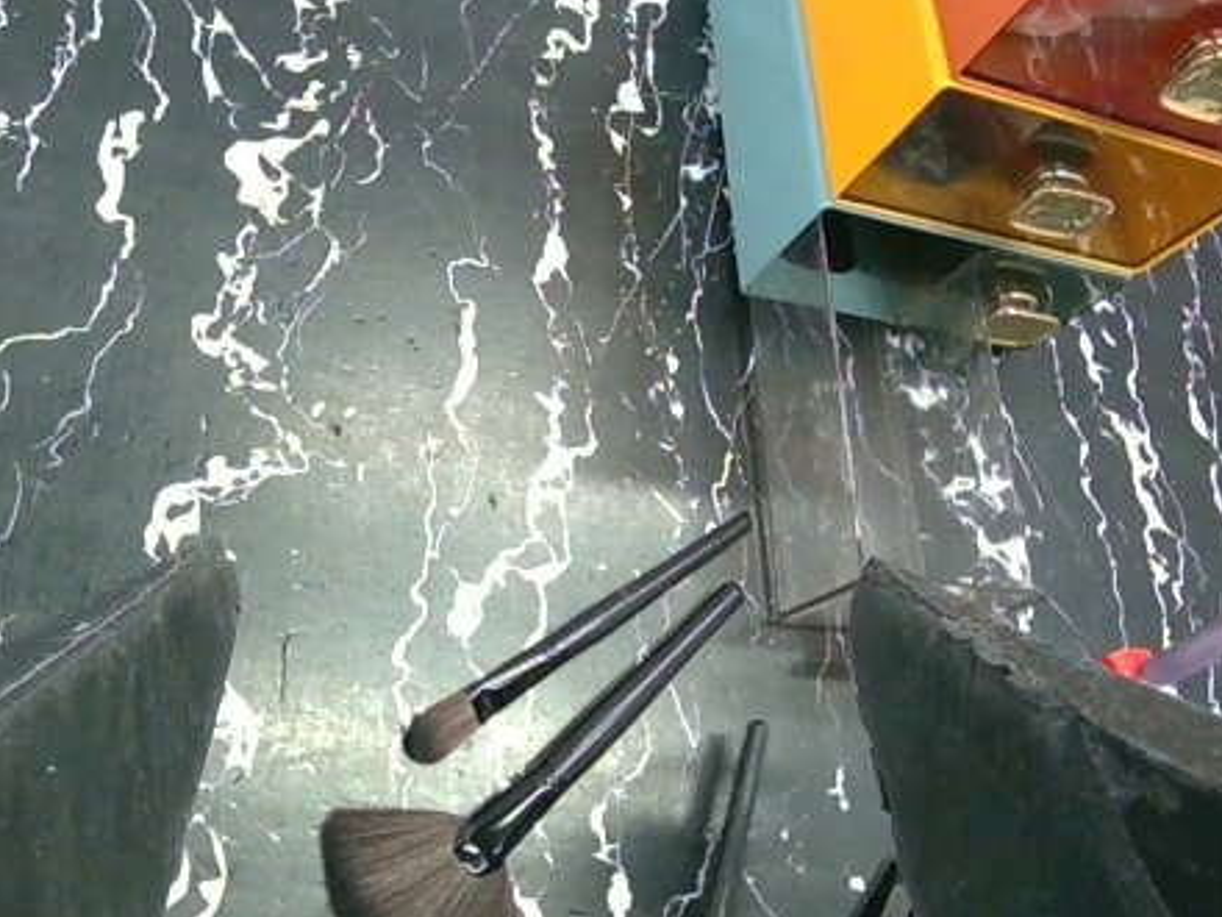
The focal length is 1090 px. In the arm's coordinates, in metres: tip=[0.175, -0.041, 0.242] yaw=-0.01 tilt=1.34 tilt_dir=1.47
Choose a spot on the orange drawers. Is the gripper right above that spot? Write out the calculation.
Orange drawers: at (1012, 20)
Going straight down, the gripper lands at: (285, 799)
Error right in the image ~ 0.182 m
Error up in the image ~ 0.228 m
Image right, in the arm's axes = (cos(yaw), sin(yaw)) = (cos(-0.01), sin(-0.01)) = (1.000, -0.010)
Image up, in the arm's axes = (-sin(yaw), cos(yaw)) = (0.010, 1.000)
Move = error right * image right + error up * image up = 0.182 * (1.000, -0.010) + 0.228 * (0.010, 1.000) = (0.184, 0.226) m
Target = tip + move = (0.175, -0.041) + (0.184, 0.226) = (0.359, 0.185) m
Length of the move = sqrt(0.184**2 + 0.226**2) = 0.291 m
Lined up (within 0.02 m)? 0.291 >= 0.02, so no
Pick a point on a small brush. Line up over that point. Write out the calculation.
Small brush: at (570, 646)
Going straight down, the gripper lands at: (285, 799)
Error right in the image ~ 0.095 m
Error up in the image ~ 0.057 m
Image right, in the arm's axes = (cos(yaw), sin(yaw)) = (cos(-0.01), sin(-0.01)) = (1.000, -0.010)
Image up, in the arm's axes = (-sin(yaw), cos(yaw)) = (0.010, 1.000)
Move = error right * image right + error up * image up = 0.095 * (1.000, -0.010) + 0.057 * (0.010, 1.000) = (0.096, 0.056) m
Target = tip + move = (0.175, -0.041) + (0.096, 0.056) = (0.271, 0.015) m
Length of the move = sqrt(0.096**2 + 0.056**2) = 0.111 m
Lined up before moving (within 0.02 m)? 0.111 >= 0.02, so no
